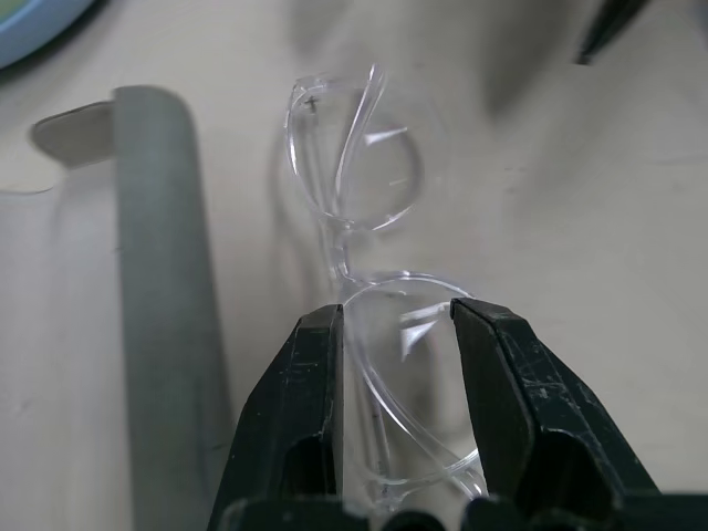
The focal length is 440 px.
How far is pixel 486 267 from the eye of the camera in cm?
12.7

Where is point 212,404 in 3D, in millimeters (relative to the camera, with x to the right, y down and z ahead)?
(-39, 38, 121)

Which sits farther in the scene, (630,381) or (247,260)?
(247,260)

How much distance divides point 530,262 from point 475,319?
35 mm

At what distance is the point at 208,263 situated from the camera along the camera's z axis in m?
0.14

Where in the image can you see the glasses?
[370,277]

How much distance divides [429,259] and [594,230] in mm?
47

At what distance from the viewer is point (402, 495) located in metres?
0.12

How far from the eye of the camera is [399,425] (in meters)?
0.12

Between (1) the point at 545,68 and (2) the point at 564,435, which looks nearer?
(2) the point at 564,435

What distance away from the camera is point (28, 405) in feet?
0.49

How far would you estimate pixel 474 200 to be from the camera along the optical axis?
133 millimetres

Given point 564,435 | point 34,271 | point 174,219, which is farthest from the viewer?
point 34,271

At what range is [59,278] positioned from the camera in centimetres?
16.2

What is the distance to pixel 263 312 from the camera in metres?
0.14

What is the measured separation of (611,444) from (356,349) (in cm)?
7.9

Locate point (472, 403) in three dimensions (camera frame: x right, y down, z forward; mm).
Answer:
(26, 30, 96)

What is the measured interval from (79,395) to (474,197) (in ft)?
0.48
